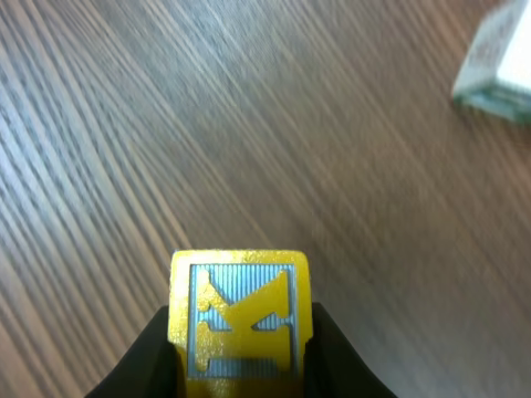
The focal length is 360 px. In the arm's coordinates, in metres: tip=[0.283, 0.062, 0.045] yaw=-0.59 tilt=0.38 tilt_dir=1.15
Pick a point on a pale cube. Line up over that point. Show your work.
Pale cube: pixel (529, 61)
Spot straight below the gripper: (238, 326)
Error right in the image ≈ 0.086 m
Error up in the image ≈ 0.075 m
Image right, in the arm's axes = (cos(yaw), sin(yaw)) = (cos(-0.59), sin(-0.59)) = (0.831, -0.556)
Image up, in the arm's axes = (-sin(yaw), cos(yaw)) = (0.556, 0.831)
Move = error right × image right + error up × image up = 0.086 × (0.831, -0.556) + 0.075 × (0.556, 0.831) = (0.113, 0.015) m
New position = tip + move = (0.283, 0.062) + (0.113, 0.015) = (0.396, 0.077) m
Length of the move = √(0.113² + 0.015²) = 0.114 m
Lined up before moving (within 0.02 m)? 0.114 ≥ 0.02, so no
